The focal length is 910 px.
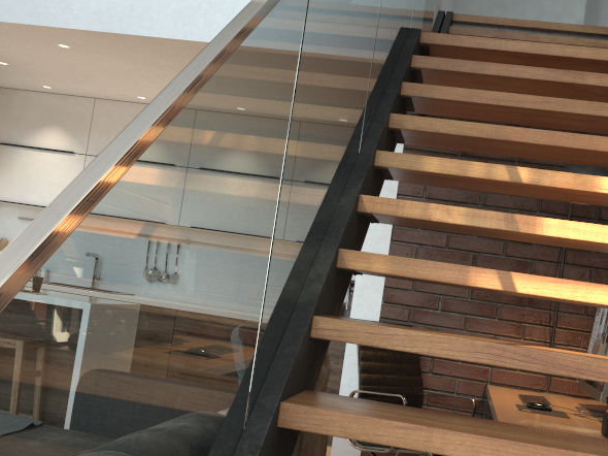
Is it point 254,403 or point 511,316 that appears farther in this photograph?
point 511,316

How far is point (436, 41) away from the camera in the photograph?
3.90 metres

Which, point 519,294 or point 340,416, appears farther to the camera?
point 519,294

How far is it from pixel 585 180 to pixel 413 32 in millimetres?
1353

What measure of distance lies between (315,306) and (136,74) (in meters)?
4.57

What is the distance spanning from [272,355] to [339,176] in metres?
0.73

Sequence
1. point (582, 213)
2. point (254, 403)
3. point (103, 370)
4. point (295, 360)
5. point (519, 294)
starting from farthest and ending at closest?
point (582, 213)
point (519, 294)
point (295, 360)
point (254, 403)
point (103, 370)

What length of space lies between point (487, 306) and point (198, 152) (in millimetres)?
3737

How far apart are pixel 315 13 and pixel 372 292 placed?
3.11 metres

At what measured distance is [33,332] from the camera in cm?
84

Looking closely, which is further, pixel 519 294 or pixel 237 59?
pixel 519 294

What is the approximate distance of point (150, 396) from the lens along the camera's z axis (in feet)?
3.90

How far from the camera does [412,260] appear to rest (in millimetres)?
2326

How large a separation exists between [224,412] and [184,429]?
0.74 feet

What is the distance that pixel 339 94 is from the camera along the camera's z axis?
233 centimetres

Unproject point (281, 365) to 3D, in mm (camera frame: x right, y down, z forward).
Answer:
(-46, 289, 1921)

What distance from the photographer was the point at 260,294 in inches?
68.4

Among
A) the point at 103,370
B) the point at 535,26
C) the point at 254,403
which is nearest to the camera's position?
the point at 103,370

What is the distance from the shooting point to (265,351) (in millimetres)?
1850

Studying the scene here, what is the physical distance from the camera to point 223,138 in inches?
53.4

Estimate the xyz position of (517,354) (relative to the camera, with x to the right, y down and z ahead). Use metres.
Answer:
(0.47, 0.28, 2.02)

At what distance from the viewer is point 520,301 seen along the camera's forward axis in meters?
4.75

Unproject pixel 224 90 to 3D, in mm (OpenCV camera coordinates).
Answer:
(-116, -200, 1331)
